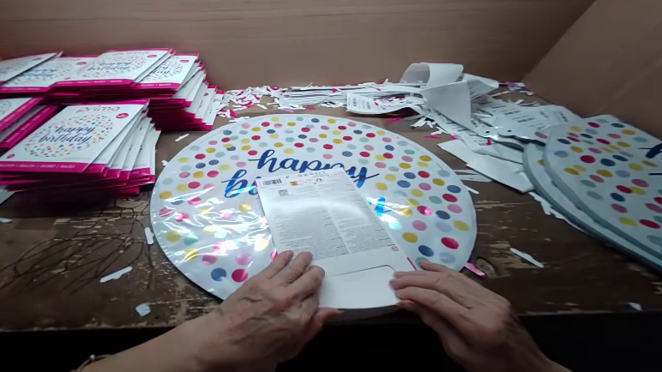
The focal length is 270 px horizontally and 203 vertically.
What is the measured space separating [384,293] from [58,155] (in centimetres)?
42.8

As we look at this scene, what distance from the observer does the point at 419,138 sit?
0.521 m

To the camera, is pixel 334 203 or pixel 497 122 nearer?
pixel 334 203

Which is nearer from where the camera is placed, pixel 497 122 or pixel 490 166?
pixel 490 166

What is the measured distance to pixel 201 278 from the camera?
27.6cm

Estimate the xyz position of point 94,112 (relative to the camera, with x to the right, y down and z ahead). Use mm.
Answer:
(-355, -145, 330)

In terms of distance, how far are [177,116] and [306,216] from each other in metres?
0.331

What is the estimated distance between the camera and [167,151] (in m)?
0.410

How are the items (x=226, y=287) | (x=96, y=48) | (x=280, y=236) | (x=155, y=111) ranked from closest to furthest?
(x=226, y=287) → (x=280, y=236) → (x=155, y=111) → (x=96, y=48)

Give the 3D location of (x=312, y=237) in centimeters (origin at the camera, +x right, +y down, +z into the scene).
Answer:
(-2.5, 7.8, 32.9)

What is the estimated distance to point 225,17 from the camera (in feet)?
1.442

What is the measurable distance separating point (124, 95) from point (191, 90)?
122mm

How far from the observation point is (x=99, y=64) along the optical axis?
37.0cm

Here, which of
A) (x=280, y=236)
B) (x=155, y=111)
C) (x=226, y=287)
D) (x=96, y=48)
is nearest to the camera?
(x=226, y=287)

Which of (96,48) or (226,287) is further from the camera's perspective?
(96,48)

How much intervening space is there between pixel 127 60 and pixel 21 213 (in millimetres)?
364

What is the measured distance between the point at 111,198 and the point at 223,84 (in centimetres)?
41.9

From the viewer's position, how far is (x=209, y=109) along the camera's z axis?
0.496 m

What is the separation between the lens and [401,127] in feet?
1.782

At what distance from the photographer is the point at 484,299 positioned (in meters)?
0.264

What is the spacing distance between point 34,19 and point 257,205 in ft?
2.209

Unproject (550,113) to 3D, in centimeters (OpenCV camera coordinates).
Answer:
(43.2, -19.9, 63.1)

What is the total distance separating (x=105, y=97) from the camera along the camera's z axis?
0.347 metres
